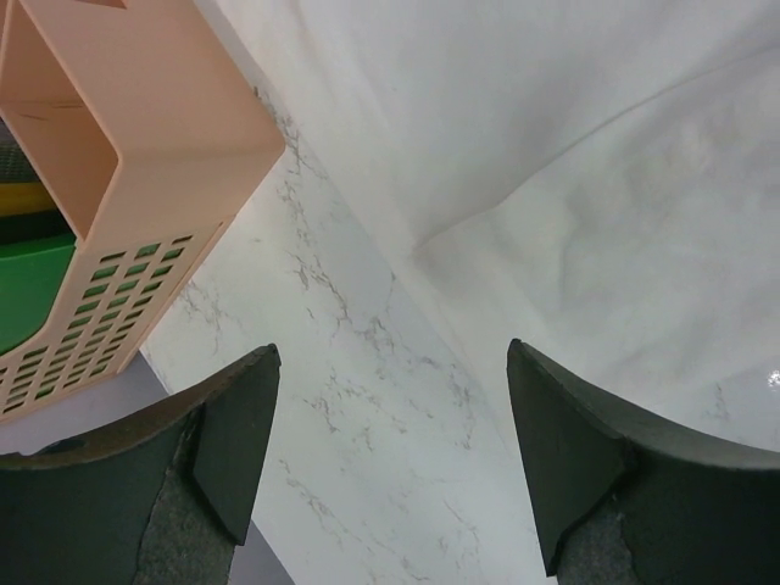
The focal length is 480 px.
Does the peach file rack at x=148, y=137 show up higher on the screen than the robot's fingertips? yes
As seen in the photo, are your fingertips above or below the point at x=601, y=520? above
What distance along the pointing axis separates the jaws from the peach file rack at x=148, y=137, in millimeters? 94 mm
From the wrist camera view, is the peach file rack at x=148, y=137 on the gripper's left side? yes
